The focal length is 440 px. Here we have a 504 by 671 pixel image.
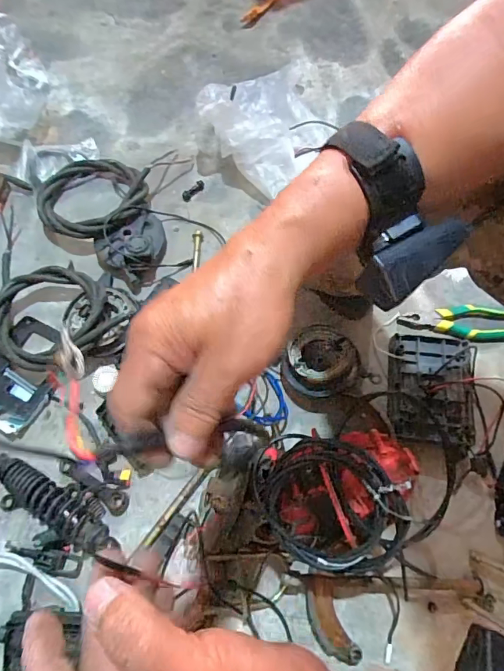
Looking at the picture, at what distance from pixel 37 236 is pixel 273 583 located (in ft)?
2.326

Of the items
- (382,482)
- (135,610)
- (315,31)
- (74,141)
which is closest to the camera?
(135,610)

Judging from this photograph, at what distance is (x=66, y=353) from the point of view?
0.697 metres

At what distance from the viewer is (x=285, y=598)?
61.2 cm

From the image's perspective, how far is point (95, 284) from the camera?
72.8 cm

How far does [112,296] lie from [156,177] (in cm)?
26.7

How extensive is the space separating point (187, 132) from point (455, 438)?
2.435ft

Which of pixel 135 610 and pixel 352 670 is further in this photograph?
pixel 352 670

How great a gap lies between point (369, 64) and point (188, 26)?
1.341 ft

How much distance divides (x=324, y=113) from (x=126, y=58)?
43.9 cm

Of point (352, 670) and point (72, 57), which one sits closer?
point (352, 670)

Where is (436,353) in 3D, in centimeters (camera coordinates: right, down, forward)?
(30.3, 2.9, 71.9)

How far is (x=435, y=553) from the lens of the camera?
0.630 m

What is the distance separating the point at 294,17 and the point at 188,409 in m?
1.064

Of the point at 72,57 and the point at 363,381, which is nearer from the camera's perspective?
the point at 363,381

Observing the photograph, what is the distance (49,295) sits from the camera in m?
0.764

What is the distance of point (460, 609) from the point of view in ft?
1.990

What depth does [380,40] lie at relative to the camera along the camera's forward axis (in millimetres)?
962

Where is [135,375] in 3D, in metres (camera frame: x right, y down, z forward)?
(-0.059, 0.021, 0.223)

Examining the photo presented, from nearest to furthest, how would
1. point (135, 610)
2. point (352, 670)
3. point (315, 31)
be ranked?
point (135, 610)
point (352, 670)
point (315, 31)

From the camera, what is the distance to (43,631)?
0.205 m

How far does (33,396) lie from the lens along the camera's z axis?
69.9 centimetres

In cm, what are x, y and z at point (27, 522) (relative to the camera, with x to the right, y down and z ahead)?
(-33.0, 27.6, 64.4)
